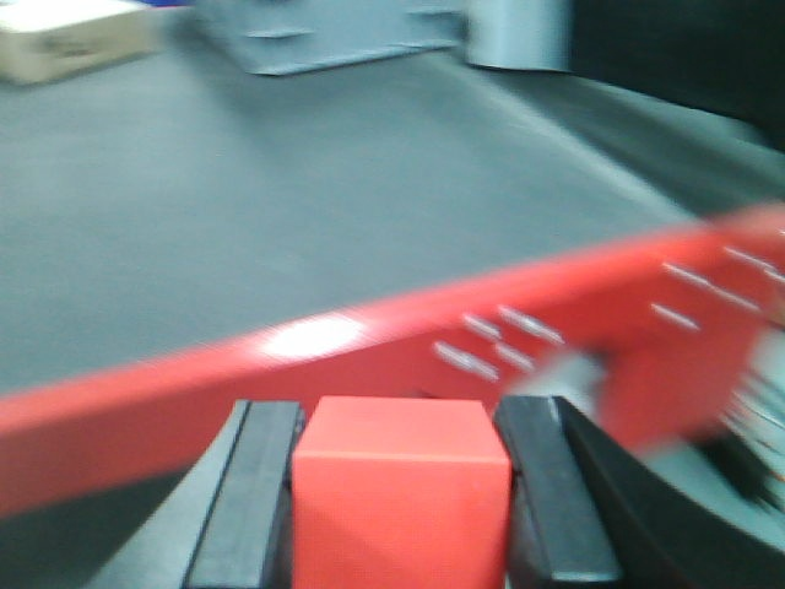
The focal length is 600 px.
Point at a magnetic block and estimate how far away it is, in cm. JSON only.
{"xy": [401, 479], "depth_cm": 9.3}
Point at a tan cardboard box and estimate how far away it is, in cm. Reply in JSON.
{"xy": [53, 39], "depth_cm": 95.5}
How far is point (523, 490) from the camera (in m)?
0.09
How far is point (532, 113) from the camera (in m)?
0.91
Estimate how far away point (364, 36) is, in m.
1.06
